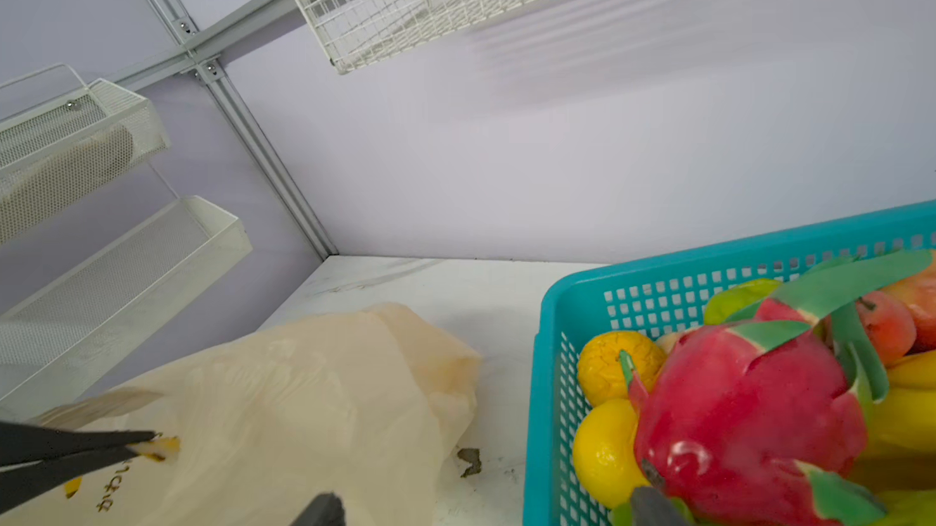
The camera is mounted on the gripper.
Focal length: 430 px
Swiping the shiny pink dragon fruit at (742, 419) away from the gripper: right or left, from the camera's view?
right

Poking the shiny pink dragon fruit at (742, 419) so it moves away from the image's vertical centre line: right or left side?
left

